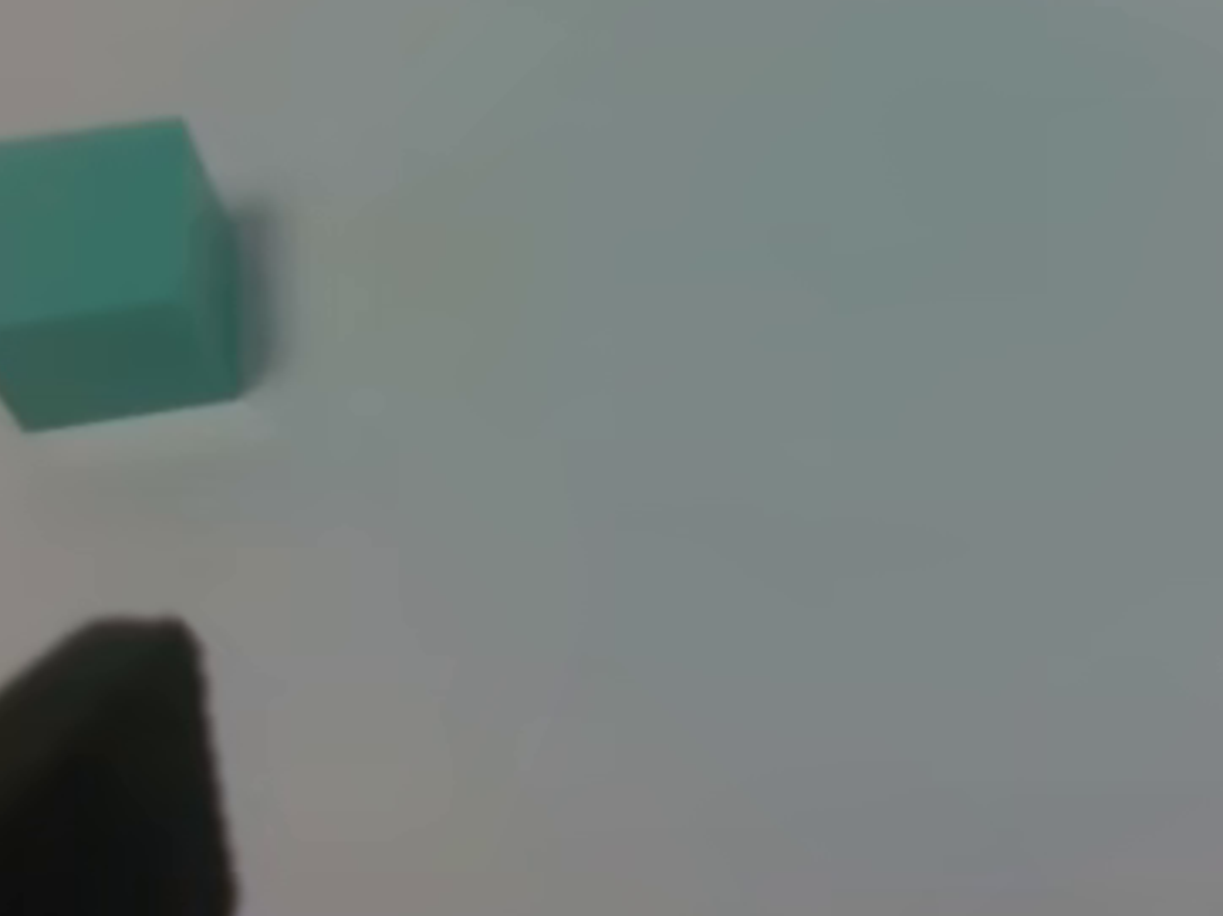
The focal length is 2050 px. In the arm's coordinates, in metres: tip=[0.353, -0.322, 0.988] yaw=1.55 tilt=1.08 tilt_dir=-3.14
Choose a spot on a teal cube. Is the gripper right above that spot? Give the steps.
Teal cube: pixel (86, 275)
Going straight down, the gripper lands: below the image
Gap right in the image ≈ -0.138 m
Gap up in the image ≈ 0.171 m
Image right, in the arm's axes = (cos(yaw), sin(yaw)) = (cos(1.55), sin(1.55)) = (0.021, 1.000)
Image up, in the arm's axes = (-sin(yaw), cos(yaw)) = (-1.000, 0.021)
Move = gap right * image right + gap up * image up = -0.138 * (0.021, 1.000) + 0.171 * (-1.000, 0.021) = (-0.174, -0.134) m
New position = tip + move = (0.353, -0.322) + (-0.174, -0.134) = (0.179, -0.456) m
Distance to move = sqrt((-0.174)^2 + (-0.134)^2) = 0.220 m
Lined up (within 0.02 m)? 0.220 >= 0.02, so no
